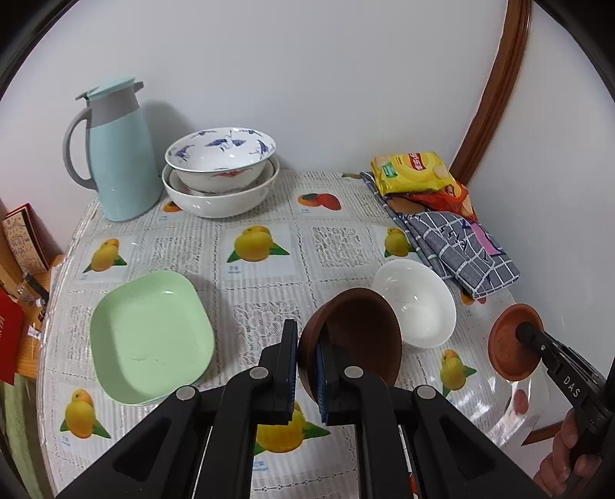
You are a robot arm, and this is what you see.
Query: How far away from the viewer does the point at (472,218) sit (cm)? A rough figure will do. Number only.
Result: 45
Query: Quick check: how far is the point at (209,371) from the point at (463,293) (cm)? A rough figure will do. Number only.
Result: 41
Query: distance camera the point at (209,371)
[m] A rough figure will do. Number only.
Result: 0.22
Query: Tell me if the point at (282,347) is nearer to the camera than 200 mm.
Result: yes
